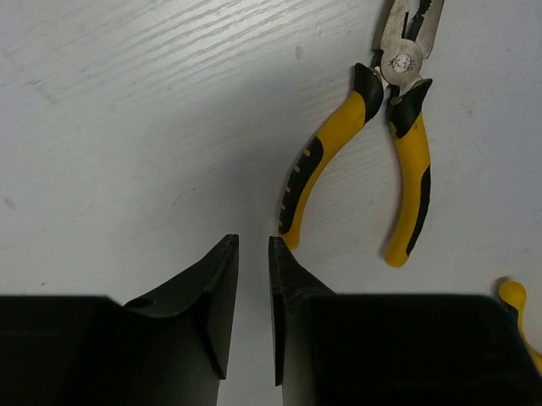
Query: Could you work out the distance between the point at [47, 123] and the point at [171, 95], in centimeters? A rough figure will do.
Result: Around 6 centimeters.
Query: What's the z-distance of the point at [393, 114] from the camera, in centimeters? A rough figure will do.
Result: The camera is 15 centimeters from the point at [393, 114].
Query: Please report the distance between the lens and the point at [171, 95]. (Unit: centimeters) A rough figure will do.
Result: Depth: 15 centimeters.
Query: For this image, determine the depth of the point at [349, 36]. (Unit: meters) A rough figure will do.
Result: Maybe 0.15 meters.
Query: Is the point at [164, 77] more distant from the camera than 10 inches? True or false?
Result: false
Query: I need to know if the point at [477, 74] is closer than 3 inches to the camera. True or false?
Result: false
